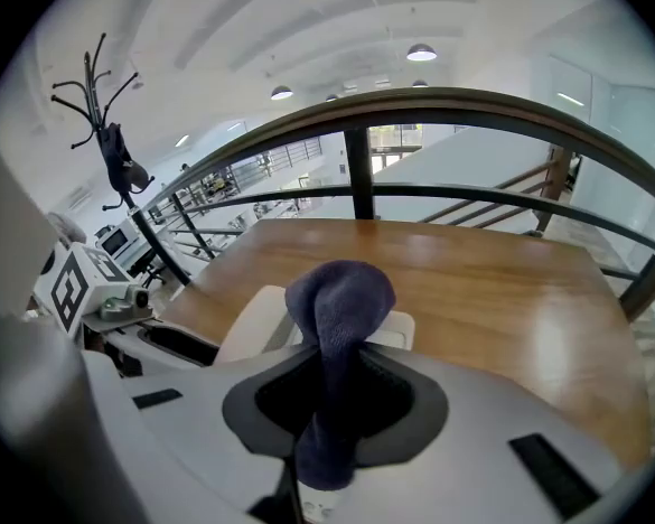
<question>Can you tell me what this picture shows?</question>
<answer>A wide-angle view from a gripper shows a dark bluish cloth in front of a shiny wooden tabletop, with a dark railing and a bright white indoor space beyond.</answer>
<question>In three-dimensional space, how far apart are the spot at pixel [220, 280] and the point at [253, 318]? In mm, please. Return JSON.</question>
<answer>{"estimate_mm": 287}</answer>
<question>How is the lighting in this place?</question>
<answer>It is brightly lit, with a glare reflecting off the wooden surface.</answer>
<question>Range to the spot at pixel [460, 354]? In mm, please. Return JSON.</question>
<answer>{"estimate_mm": 154}</answer>
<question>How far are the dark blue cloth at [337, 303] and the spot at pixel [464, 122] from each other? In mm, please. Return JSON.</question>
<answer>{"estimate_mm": 453}</answer>
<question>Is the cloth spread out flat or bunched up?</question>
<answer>Bunched up</answer>
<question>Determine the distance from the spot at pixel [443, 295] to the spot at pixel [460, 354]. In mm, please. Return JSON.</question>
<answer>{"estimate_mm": 92}</answer>
